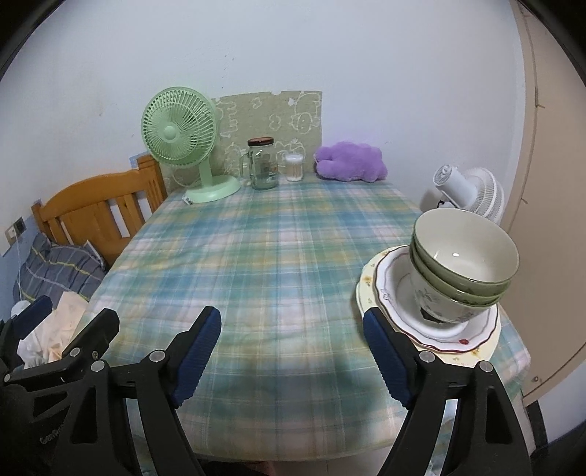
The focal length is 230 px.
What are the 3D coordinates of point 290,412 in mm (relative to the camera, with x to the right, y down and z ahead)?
(-1, 155, 177)

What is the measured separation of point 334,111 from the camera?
1.957 ft

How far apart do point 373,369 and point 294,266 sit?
19.5cm

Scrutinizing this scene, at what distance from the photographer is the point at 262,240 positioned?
406 millimetres

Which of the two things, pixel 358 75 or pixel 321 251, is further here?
pixel 358 75

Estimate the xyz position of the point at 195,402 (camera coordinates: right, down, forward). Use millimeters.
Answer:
(-99, 156, 180)

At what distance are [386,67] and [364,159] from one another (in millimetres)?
345

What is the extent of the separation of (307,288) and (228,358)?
0.467 feet

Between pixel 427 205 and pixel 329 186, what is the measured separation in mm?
510

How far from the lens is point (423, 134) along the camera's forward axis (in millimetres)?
634

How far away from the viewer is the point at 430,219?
21.6 cm

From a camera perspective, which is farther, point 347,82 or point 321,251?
point 347,82

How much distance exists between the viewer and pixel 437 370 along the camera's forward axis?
0.060 meters

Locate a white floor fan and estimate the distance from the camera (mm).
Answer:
(465,192), 562 mm

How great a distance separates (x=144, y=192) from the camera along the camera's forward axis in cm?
68.3

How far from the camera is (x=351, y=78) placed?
0.528 meters

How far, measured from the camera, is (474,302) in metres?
0.138

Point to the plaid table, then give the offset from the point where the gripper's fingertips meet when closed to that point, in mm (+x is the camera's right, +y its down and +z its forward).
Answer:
(278, 264), offset (-21, -16, 225)

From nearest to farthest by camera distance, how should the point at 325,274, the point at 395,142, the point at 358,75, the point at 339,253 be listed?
the point at 325,274 < the point at 339,253 < the point at 358,75 < the point at 395,142
